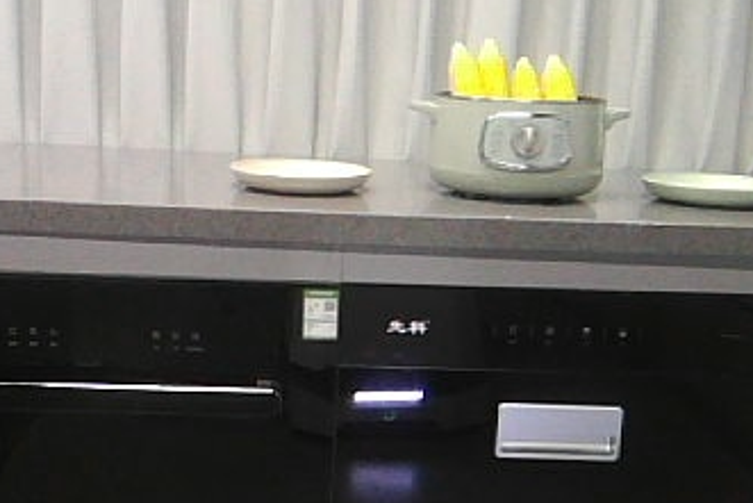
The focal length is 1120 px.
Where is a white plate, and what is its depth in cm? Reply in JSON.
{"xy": [276, 176], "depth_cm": 147.5}
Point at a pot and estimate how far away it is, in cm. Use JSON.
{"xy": [515, 149], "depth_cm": 145.4}
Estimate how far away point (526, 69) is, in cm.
164.9
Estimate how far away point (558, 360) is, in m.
1.439
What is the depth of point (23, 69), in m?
1.946
